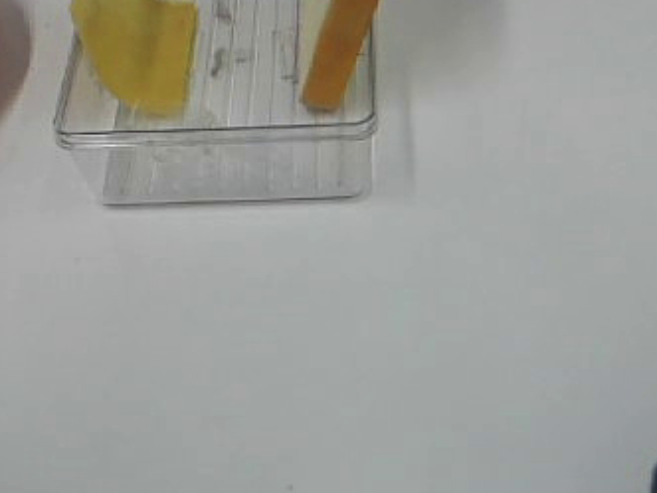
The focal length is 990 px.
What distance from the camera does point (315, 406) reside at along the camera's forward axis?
37.8 cm

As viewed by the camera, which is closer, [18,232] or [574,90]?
[18,232]

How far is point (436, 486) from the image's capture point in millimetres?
355

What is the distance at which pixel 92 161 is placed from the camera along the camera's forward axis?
0.42 metres

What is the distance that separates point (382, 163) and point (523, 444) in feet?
0.49

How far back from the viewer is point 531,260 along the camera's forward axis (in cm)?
41.4

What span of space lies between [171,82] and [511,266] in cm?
19.1

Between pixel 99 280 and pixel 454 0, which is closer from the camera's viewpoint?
pixel 99 280

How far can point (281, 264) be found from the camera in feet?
1.38

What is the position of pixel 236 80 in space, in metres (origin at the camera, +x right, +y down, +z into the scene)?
(-0.045, -0.081, 0.489)

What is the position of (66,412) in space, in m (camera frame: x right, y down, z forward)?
(-0.102, 0.065, 0.383)

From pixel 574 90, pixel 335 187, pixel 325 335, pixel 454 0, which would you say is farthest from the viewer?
pixel 454 0

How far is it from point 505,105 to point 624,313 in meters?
0.12

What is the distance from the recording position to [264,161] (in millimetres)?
421

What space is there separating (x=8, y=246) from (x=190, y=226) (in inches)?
3.18

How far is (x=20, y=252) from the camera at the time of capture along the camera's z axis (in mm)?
433

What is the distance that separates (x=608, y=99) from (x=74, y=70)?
243mm

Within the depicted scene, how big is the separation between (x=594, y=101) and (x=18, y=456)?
0.30m

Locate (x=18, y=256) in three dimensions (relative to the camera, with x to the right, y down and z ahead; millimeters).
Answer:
(-136, 4, 432)

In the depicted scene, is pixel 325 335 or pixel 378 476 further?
pixel 325 335

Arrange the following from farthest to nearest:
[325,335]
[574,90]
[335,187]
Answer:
1. [574,90]
2. [335,187]
3. [325,335]

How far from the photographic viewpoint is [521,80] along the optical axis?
47.9cm

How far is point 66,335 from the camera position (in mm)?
405
